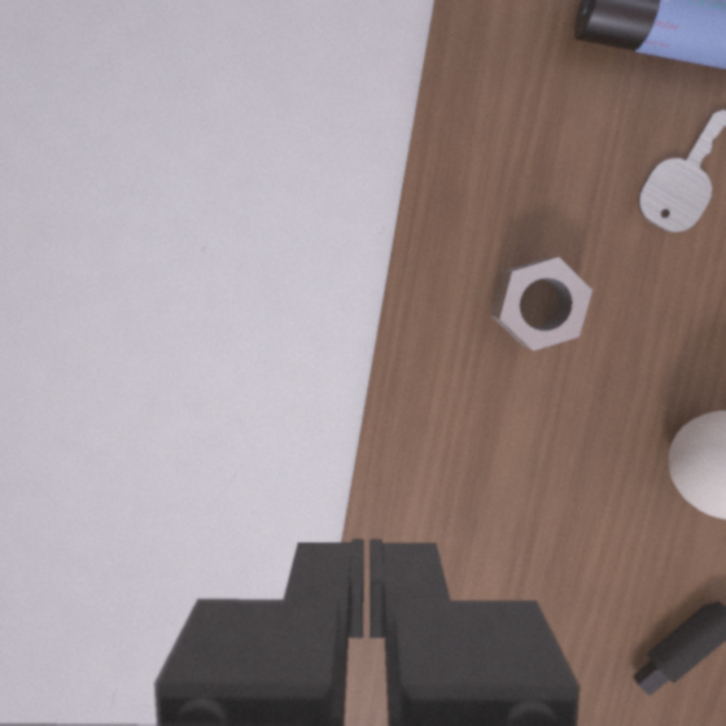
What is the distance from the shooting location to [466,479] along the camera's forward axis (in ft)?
0.846

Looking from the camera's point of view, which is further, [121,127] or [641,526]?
[641,526]

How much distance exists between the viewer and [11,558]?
0.263m

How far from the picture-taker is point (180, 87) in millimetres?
232

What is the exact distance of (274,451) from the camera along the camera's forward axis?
25.7 cm

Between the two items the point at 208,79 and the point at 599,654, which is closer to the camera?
the point at 208,79

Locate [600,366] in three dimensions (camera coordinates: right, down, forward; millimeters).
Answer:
(101, 1, 250)

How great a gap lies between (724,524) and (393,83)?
0.237m

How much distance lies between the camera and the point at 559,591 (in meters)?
0.267

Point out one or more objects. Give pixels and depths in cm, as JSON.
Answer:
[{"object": "battery", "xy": [657, 27], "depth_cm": 21.1}, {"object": "key", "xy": [679, 184], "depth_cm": 23.6}, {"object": "nut", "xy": [564, 311], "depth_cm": 23.6}, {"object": "plug", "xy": [683, 648], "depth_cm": 25.9}]

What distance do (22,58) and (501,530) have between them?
10.84 inches

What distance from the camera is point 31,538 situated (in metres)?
0.262

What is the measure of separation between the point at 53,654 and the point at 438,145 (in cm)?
28.2

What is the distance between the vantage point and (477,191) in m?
0.238

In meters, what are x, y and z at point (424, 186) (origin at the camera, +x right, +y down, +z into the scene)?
(0.025, -0.071, 0.237)

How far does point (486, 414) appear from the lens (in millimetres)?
253

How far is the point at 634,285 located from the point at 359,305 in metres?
0.114
